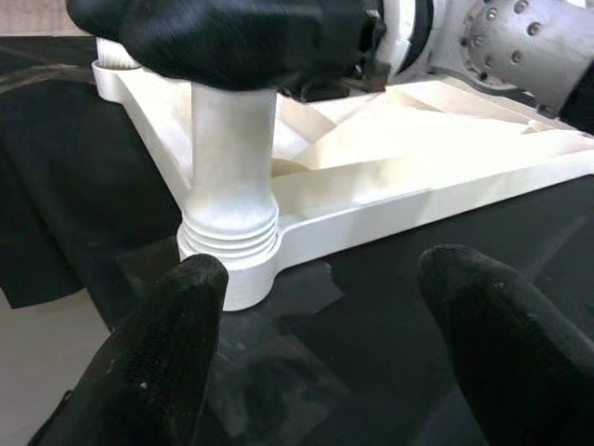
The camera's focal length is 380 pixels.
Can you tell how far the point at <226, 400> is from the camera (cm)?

16.6 cm

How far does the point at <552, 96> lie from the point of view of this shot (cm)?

16.2 cm

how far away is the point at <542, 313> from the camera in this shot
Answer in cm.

6.6 cm

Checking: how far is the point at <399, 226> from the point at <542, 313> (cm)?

20.8 cm

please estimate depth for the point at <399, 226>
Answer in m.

0.272 m

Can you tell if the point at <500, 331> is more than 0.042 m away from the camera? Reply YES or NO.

YES

